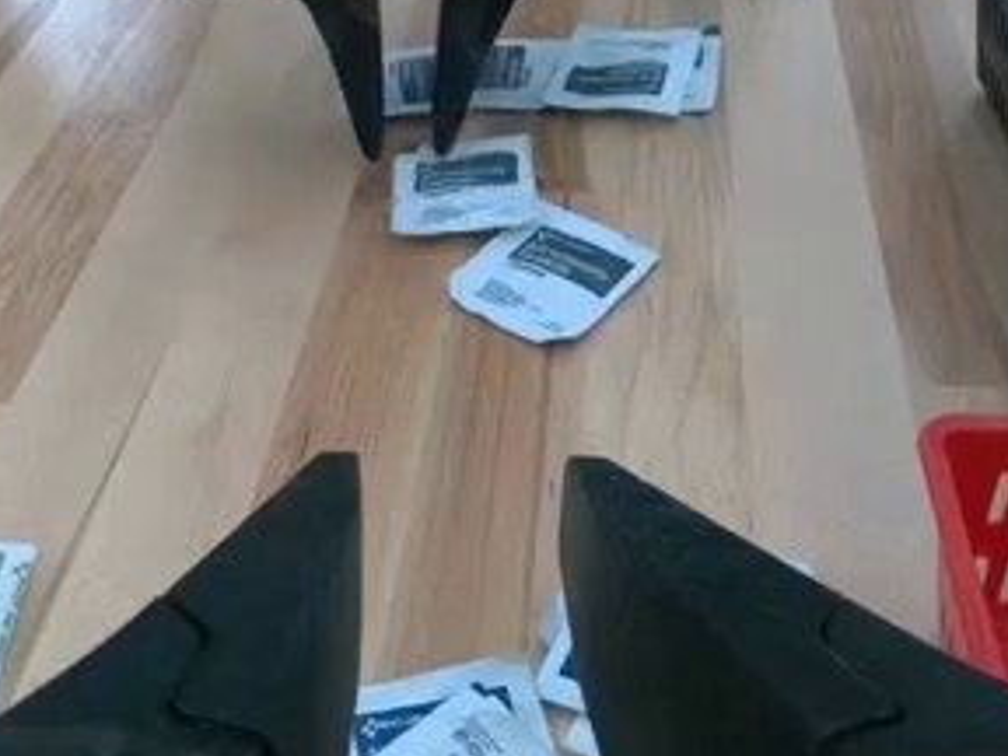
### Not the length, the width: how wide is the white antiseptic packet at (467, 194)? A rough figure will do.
About 49 mm.

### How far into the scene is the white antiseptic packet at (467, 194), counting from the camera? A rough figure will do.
About 398 mm.

